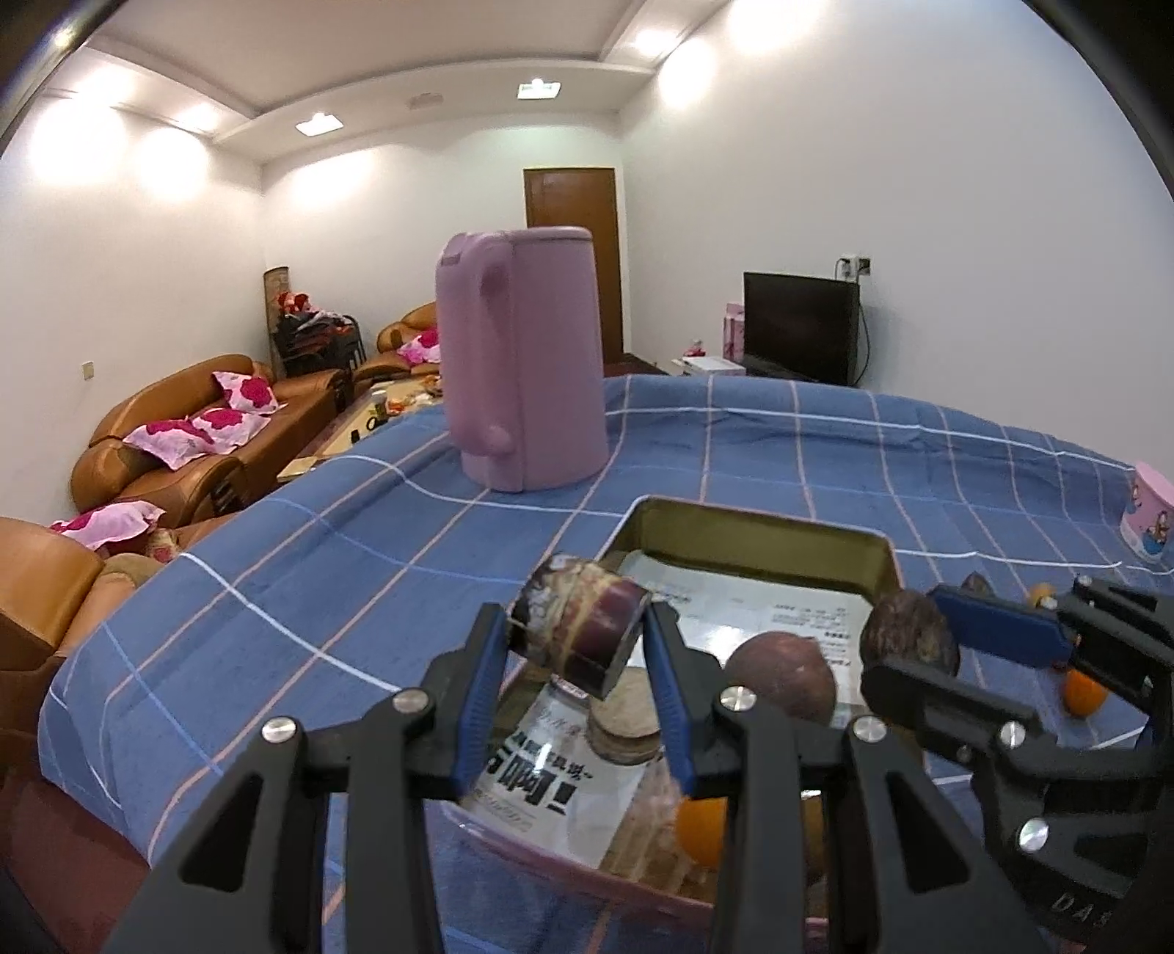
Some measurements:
If a grayscale depth render shows close things white and distant things black, which would be whiter, the purple cane stub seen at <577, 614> or the tall pink plastic jug?
Options: the purple cane stub | the tall pink plastic jug
the purple cane stub
If this picture were rotated 180 degrees, would the purple cane stub end up to the right or left of the streaked purple-brown fruit seen at <784, 667>?
Options: right | left
right
To crop away whatever lies beyond the purple cane stub, on the side opposite the streaked purple-brown fruit seen at <784, 667>, which edge of the image would you trim, left or right?
Options: right | left
left
In image pixel coordinates, with x growing rightward, does the tall pink plastic jug have a larger x value than the orange seen at <698, 820>?
Options: yes | no
no
If the purple cane stub and the tall pink plastic jug were moved into a crowded drawer, which would need the larger clear patch, the purple cane stub or the tall pink plastic jug?
Options: the purple cane stub | the tall pink plastic jug
the tall pink plastic jug
Is pulling the orange seen at <698, 820> to the right in the photo a way to move it away from the tall pink plastic jug?
Options: yes | no
yes
